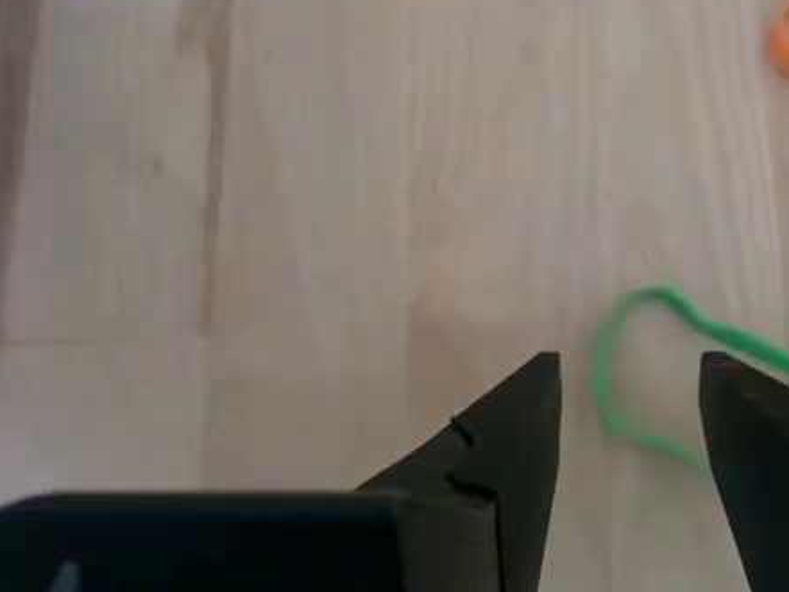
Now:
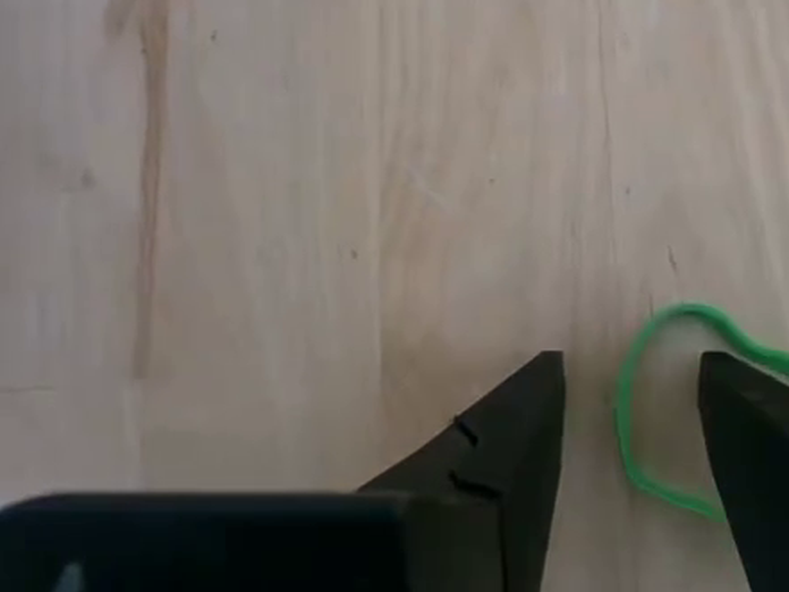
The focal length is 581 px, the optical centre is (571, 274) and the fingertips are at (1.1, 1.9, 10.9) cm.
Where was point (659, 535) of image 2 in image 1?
[631, 469]
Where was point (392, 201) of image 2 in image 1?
[418, 198]
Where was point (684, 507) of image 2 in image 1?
[655, 447]
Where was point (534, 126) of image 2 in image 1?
[535, 142]
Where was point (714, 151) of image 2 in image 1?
[678, 167]
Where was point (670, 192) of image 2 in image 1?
[642, 197]
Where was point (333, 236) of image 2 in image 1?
[369, 225]
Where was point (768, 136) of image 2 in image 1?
[720, 158]
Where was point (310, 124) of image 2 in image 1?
[350, 132]
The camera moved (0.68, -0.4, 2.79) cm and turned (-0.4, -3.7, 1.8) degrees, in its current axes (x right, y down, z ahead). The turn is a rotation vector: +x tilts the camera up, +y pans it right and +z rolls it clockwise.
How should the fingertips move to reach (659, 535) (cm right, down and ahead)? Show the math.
Match in image 1: (631, 469)
Lens distortion: small
Corrected for the turn = (631, 469) rotated by (0.4, 3.7, -1.8) degrees = (675, 464)
Disparity in y = 464 - 535 = -71 px
Pixels from centre = 464 - 274 = 190 px
Depth = (focal length * move down - pixels from centre * move ahead) / disparity = (581 * (-0.4) - 190 * 2.79) / (-71) = (-232.4 - 530.1) / (-71) = -762.5 / (-71) = 10.7 cm
Right of the camera = (x - centre x) * depth / focal length = (659 - 571) * 10.7 / 581 = 1.6 cm
Down from the camera = (y - centre y) * depth / focal length = (535 - 274) * 10.7 / 581 = 4.8 cm
From the fingertips = (right, down, depth) - fingertips = (1.6, 4.8, 10.7) - (1.1, 1.9, 10.9) = (0.5, 2.9, -0.2) cm
Would the fingertips close on that exact spot? no
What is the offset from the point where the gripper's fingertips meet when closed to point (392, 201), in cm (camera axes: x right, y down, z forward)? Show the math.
Match in image 1: (418, 198)
Lens distortion: small
Corrected for the turn = (418, 198) rotated by (0.4, 3.7, -1.8) degrees = (455, 199)
Disparity in x = 455 - 392 = 63 px
Pixels from centre = 455 - 571 = -116 px
Depth = (focal length * move right - pixels from centre * move ahead) / disparity = (581 * 0.68 - (-116) * 2.79) / 63 = (395.08 - (-323.64)) / 63 = 718.72 / 63 = 11.4 cm
Right of the camera = (x - centre x) * depth / focal length = (392 - 571) * 11.4 / 581 = -3.5 cm
Down from the camera = (y - centre y) * depth / focal length = (201 - 274) * 11.4 / 581 = -1.4 cm
From the fingertips = (right, down, depth) - fingertips = (-3.5, -1.4, 11.4) - (1.1, 1.9, 10.9) = (-4.6, -3.3, 0.5) cm
Would the fingertips close on that exact spot? no
